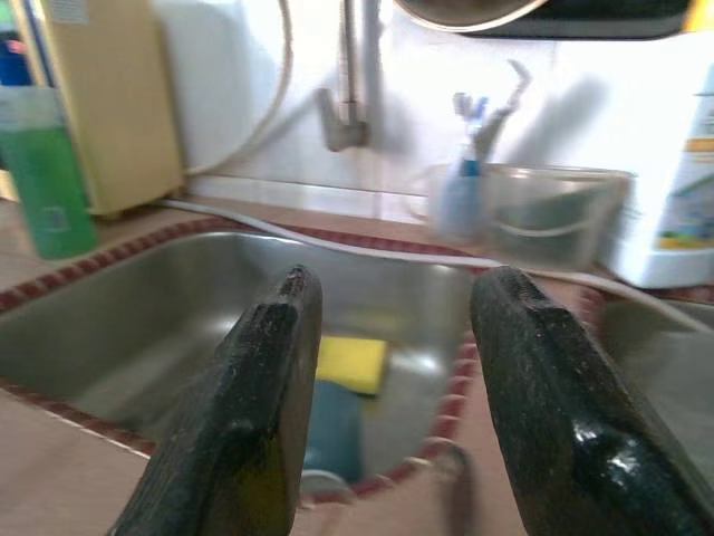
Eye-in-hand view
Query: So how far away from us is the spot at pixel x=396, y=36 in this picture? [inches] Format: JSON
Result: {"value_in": 20}
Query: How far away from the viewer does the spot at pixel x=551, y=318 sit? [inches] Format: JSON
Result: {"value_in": 3}
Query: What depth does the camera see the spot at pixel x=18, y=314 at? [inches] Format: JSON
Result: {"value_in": 16}
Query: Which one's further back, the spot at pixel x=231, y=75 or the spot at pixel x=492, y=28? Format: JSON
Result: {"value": "spot at pixel x=231, y=75"}
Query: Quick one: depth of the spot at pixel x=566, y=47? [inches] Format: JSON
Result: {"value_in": 17}
